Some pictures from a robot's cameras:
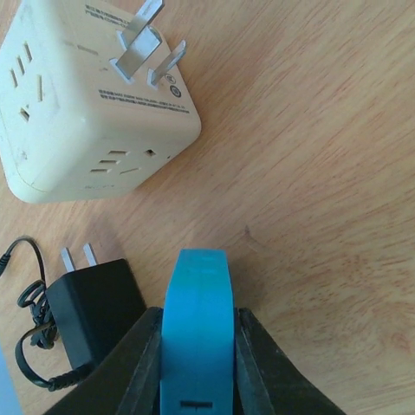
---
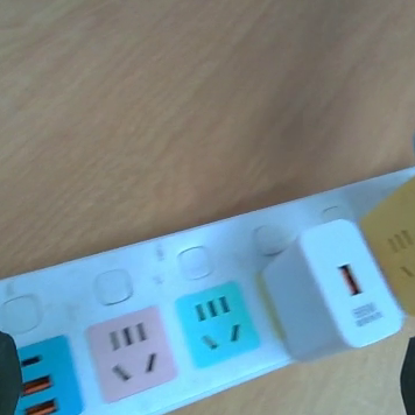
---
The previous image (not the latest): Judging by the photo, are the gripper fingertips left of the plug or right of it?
Right.
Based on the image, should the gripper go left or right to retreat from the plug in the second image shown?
Left.
